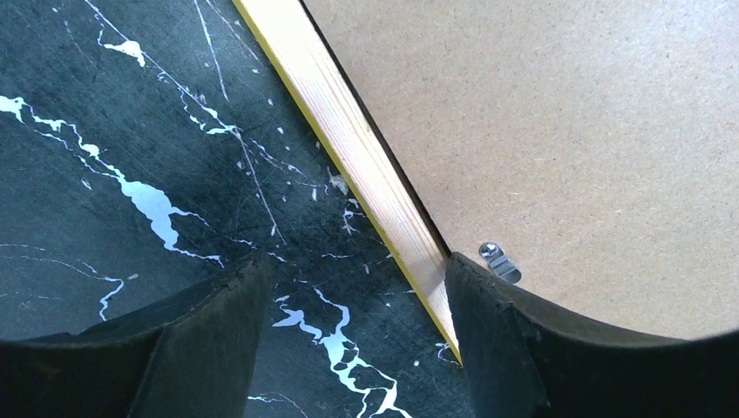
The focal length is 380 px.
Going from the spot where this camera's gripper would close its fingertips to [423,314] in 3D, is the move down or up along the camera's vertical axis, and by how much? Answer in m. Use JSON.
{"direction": "down", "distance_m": 0.031}

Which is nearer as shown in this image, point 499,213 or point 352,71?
point 352,71

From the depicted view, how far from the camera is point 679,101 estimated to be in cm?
16.0

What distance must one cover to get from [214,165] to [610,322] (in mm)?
209

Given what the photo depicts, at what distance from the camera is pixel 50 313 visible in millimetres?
135

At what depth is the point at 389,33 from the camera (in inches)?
5.36

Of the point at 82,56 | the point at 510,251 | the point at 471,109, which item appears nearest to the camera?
the point at 82,56

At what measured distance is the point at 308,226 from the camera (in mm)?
152

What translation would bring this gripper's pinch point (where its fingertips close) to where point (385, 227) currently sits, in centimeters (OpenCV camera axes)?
(1.2, -1.1, 0.7)

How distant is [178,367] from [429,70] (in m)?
0.125

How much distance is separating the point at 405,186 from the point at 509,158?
0.046 metres

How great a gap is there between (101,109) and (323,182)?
0.078 meters

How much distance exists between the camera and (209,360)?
0.300 ft

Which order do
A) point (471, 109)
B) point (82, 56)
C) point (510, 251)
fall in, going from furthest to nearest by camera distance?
point (510, 251), point (471, 109), point (82, 56)

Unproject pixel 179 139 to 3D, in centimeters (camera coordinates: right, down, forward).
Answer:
(-6.4, -2.5, 13.0)

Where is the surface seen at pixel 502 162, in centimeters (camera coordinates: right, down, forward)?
(5.9, -2.1, 15.9)

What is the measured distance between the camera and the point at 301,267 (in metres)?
0.156

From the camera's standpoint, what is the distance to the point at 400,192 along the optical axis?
0.504ft

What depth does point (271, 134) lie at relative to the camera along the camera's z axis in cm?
13.8

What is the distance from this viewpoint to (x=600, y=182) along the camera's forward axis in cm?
16.9

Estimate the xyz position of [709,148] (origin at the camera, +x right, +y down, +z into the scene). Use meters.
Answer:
(0.158, -0.029, 0.170)

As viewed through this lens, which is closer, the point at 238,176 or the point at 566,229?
the point at 238,176

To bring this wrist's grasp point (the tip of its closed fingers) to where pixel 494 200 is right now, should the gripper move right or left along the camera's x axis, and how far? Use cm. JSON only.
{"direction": "right", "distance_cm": 6.0}

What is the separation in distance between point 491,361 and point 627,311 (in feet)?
0.479

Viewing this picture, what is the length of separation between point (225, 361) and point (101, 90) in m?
0.094

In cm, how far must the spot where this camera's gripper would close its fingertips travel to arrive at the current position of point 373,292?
2.8

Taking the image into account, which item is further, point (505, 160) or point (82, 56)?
point (505, 160)
